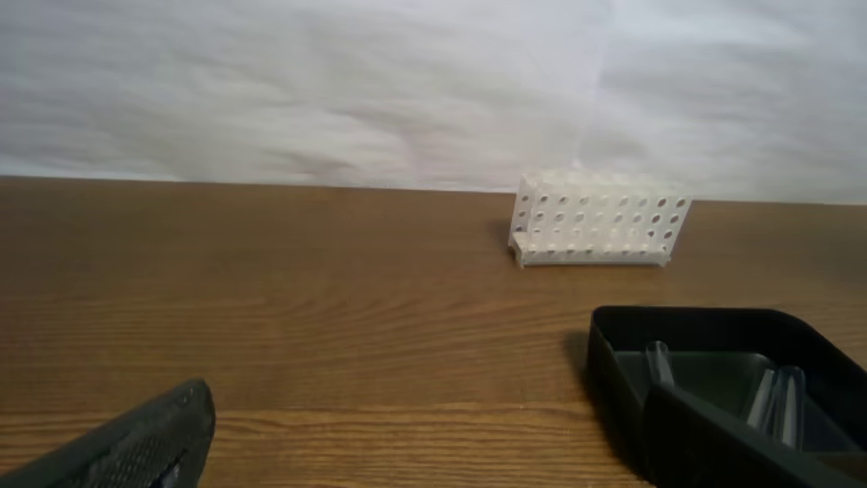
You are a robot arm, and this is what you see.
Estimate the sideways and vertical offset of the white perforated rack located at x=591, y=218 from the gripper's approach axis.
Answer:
Right: 17 cm, down: 11 cm
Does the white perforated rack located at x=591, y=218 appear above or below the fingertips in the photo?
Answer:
Above
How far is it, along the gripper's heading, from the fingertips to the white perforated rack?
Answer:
Around 36 cm
